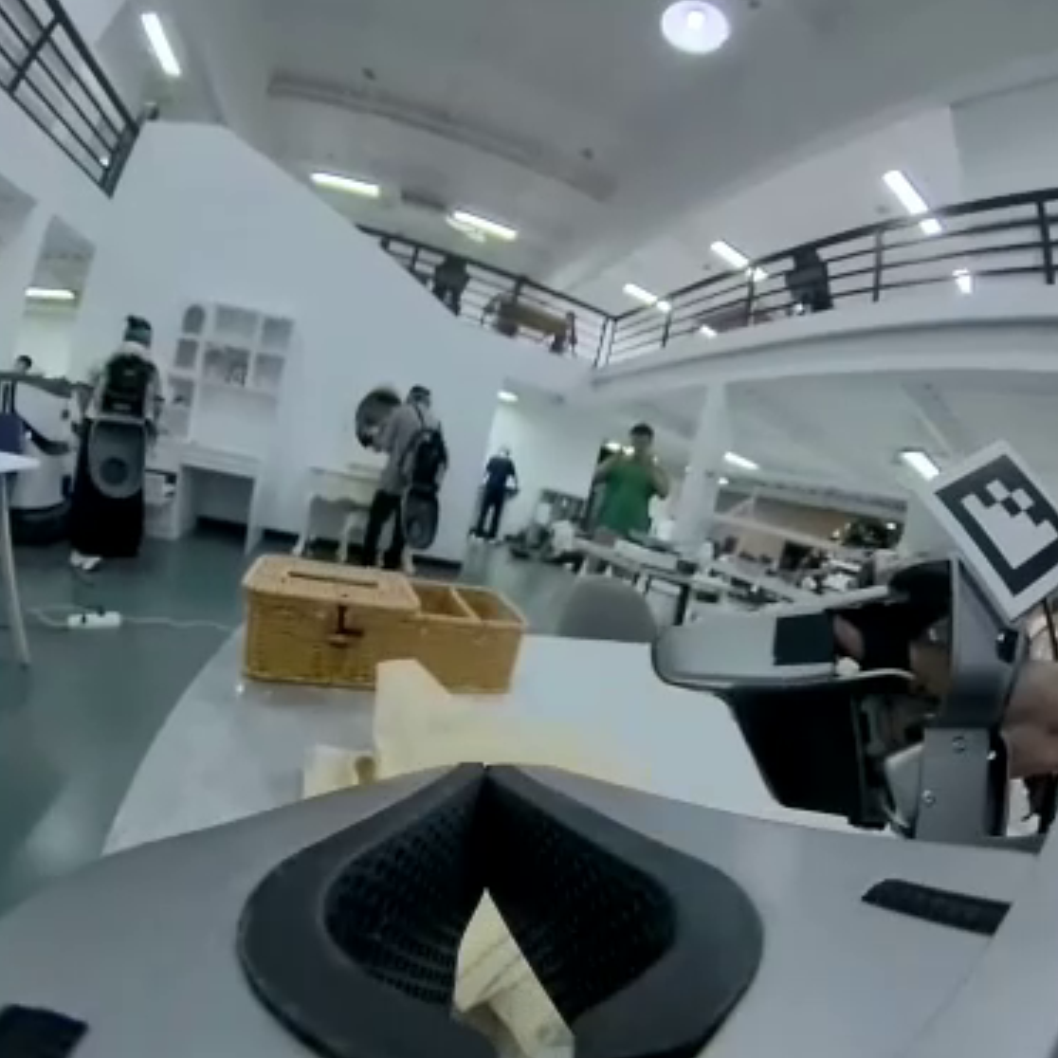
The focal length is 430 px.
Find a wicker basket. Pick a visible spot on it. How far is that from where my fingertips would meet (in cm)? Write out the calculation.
Where the fingertips would meet: at (507, 750), depth ≈ 11.0 cm
Wicker basket: at (322, 621), depth ≈ 40.0 cm
Ahead = object depth - fingertip depth = 40.0 - 11.0 = 29.0 cm
Right of the fingertips ≈ -15.8 cm
Down from the fingertips ≈ 1.3 cm
Distance = √(ahead² + right² + down²) = √(29.0² + (-15.8)² + 1.3²) = 33.1 cm
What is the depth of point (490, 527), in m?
6.456
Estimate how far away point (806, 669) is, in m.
0.141
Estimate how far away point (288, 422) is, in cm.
336.9
